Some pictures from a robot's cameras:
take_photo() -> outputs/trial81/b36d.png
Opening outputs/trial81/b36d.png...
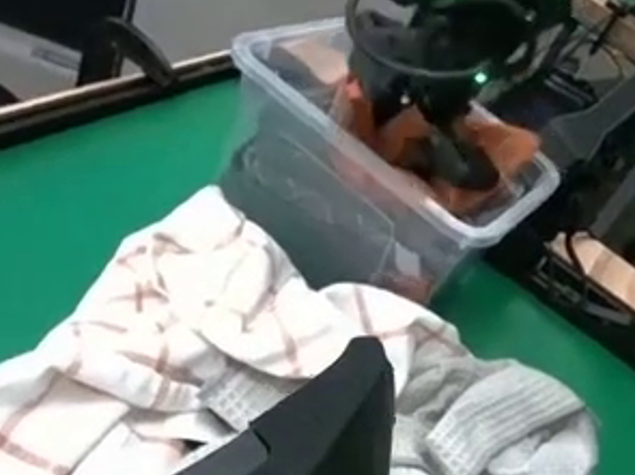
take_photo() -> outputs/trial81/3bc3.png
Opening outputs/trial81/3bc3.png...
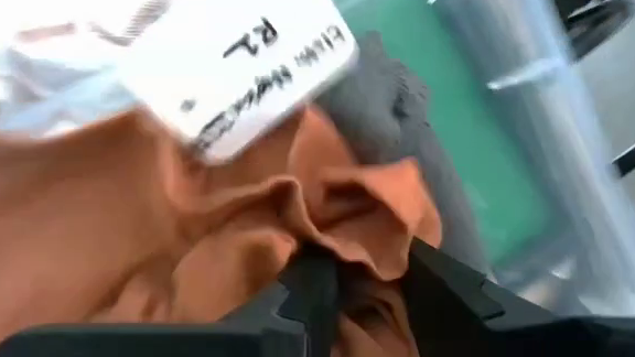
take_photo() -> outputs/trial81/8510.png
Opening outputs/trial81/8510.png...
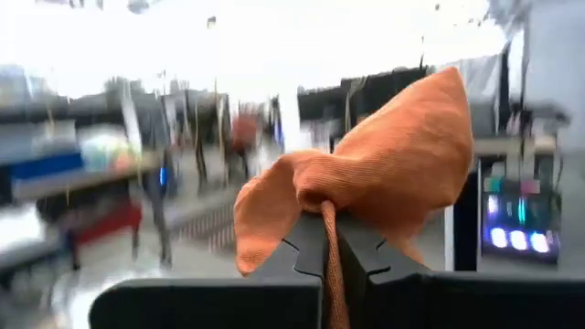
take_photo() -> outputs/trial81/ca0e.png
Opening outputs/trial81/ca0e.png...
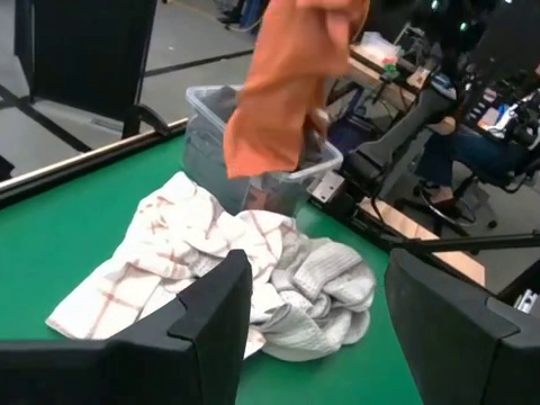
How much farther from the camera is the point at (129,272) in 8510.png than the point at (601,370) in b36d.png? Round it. 186 centimeters.
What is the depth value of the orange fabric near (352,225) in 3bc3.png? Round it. 9 centimeters.
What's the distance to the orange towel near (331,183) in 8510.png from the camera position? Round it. 9 centimeters.
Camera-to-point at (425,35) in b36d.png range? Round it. 49 centimeters.
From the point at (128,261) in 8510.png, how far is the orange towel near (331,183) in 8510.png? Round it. 316 centimeters.
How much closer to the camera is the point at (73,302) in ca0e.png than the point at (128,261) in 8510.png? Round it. 228 centimeters.
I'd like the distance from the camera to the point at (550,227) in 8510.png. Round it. 214 centimeters.
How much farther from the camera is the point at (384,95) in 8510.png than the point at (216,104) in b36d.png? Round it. 239 centimeters.
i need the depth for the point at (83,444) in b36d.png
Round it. 41 centimeters.
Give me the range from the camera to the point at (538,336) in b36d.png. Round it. 66 centimeters.
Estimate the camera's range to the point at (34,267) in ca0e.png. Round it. 45 centimeters.
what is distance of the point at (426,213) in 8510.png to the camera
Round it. 11 centimeters.
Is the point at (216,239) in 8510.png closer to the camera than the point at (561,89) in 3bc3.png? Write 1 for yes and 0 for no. 0
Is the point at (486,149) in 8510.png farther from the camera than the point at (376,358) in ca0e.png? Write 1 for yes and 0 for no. 1
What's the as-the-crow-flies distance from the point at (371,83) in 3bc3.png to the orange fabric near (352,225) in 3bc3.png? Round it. 7 centimeters.
